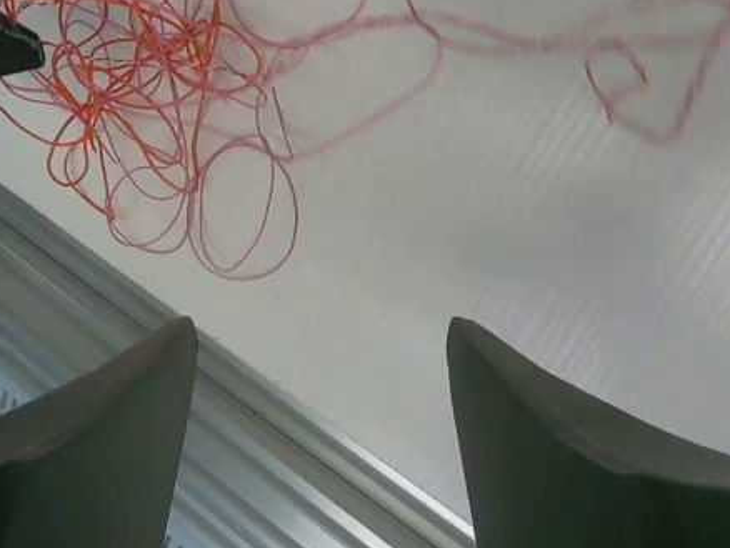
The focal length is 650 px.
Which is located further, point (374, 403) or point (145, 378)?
point (374, 403)

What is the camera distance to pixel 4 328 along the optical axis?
1.488 feet

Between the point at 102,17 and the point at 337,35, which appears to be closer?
the point at 337,35

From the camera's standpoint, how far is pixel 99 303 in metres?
0.414

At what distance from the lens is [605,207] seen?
28.8cm

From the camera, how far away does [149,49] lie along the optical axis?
14.30 inches

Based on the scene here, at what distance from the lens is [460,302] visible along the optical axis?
320 millimetres

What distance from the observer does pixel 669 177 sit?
278 millimetres

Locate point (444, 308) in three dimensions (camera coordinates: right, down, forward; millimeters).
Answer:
(39, 17, 324)

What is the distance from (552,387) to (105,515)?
0.071 m

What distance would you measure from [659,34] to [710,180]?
64 millimetres

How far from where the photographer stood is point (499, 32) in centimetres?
29.2

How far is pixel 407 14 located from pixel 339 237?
114mm

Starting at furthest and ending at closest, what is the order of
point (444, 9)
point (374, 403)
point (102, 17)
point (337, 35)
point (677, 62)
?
point (102, 17), point (374, 403), point (337, 35), point (444, 9), point (677, 62)

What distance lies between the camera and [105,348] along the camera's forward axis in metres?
0.417

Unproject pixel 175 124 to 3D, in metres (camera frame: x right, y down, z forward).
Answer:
(-0.109, -0.087, 0.365)

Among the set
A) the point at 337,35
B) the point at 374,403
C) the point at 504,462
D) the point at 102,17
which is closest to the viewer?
the point at 504,462

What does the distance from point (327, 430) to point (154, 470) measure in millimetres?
253

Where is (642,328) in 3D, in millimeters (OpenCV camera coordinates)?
(122, 24, 292)

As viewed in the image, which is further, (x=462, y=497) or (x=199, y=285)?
(x=199, y=285)

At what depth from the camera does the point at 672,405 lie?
292mm

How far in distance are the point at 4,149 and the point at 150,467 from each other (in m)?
0.389
